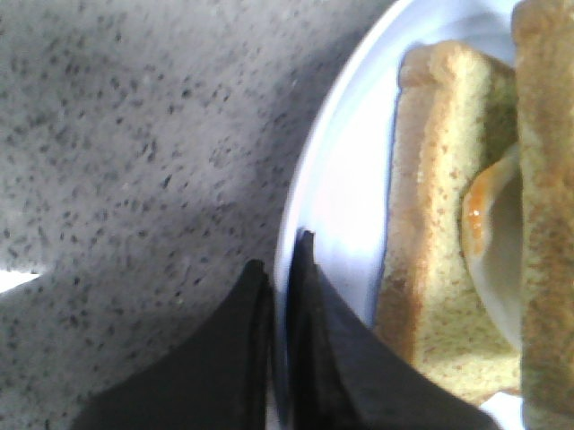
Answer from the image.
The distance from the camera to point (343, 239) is 5.7 in.
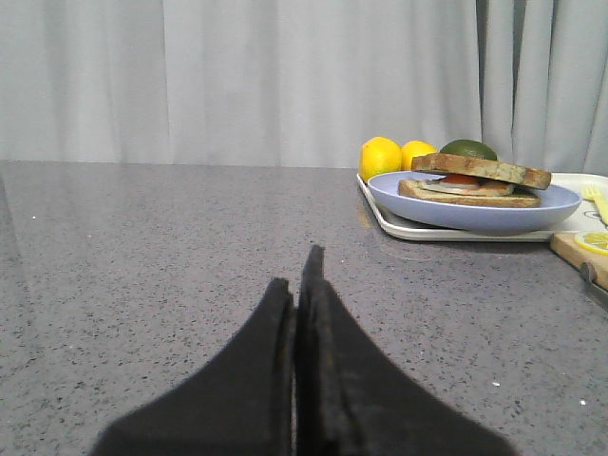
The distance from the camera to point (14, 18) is 28.1 in.
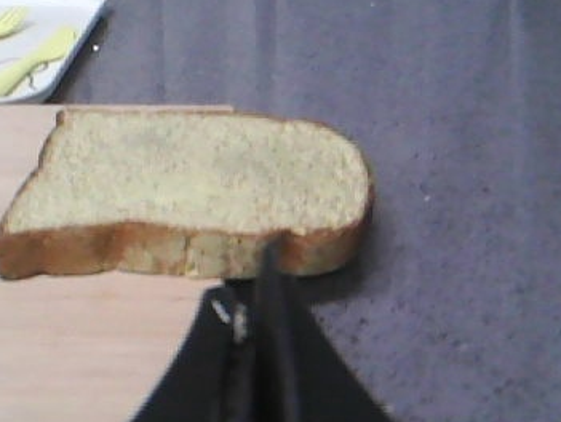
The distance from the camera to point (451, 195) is 15.2 in.
